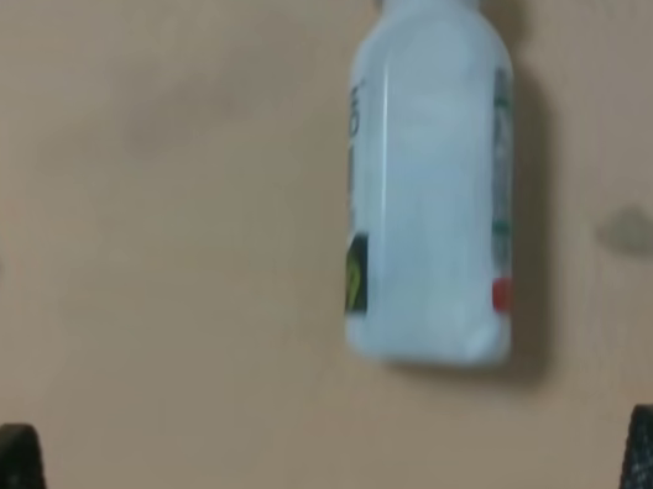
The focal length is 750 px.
The spot at column 354, row 94 and the spot at column 62, row 56: which is further from the camera?

the spot at column 62, row 56

Looking at this photo, what's the depth of the spot at column 55, row 110, in centimeters?

31.7 centimetres

How long would a straight line from the spot at column 604, row 325 to the spot at column 146, row 140 be, in centimeters?

19.5 centimetres

For this image, determine the depth of the spot at column 638, row 20. Give it in centimeters.

29.9 centimetres

Depth estimate for the spot at column 17, row 133, please. Give it in centimeters.

31.8 centimetres

Give me the depth of the spot at column 604, row 325. Give it in centimeters.

28.8 centimetres

